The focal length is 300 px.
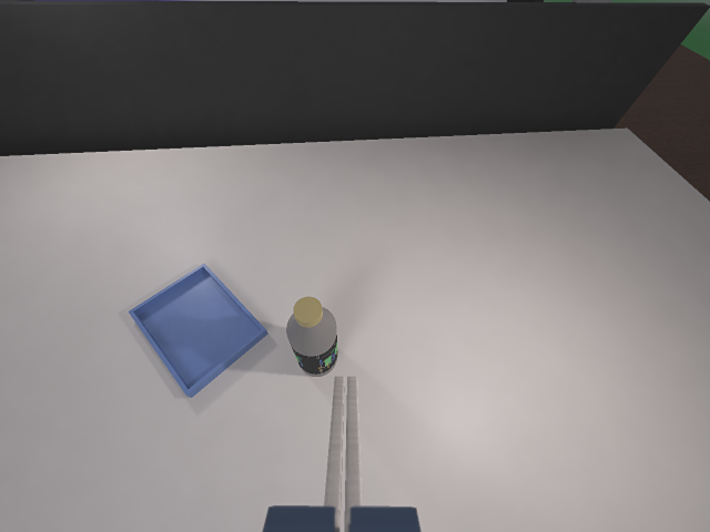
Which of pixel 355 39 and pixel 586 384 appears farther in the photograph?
pixel 355 39

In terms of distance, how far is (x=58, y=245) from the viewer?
539 millimetres

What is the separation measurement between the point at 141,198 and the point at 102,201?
7.4 centimetres

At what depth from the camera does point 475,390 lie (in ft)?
1.394

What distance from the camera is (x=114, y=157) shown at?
0.681 m

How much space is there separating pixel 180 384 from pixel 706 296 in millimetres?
871

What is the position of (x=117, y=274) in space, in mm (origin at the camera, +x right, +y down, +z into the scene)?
(-406, 14, 510)

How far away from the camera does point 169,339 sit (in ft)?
1.466

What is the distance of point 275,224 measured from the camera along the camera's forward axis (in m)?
0.587

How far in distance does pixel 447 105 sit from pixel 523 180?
267 millimetres

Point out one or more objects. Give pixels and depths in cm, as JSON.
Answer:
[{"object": "bottle", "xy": [313, 337], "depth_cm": 32.7}, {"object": "tray", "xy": [198, 328], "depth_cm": 45.8}]

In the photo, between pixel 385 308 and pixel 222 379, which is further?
pixel 385 308

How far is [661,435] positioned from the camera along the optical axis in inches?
15.82

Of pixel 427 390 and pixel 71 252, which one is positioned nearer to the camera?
pixel 427 390

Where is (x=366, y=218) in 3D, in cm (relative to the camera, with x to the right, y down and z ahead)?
(2.4, -9.5, 60.4)

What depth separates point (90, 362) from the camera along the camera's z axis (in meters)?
0.427

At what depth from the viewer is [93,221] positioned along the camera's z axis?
0.574 metres

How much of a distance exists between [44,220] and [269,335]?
0.513 meters
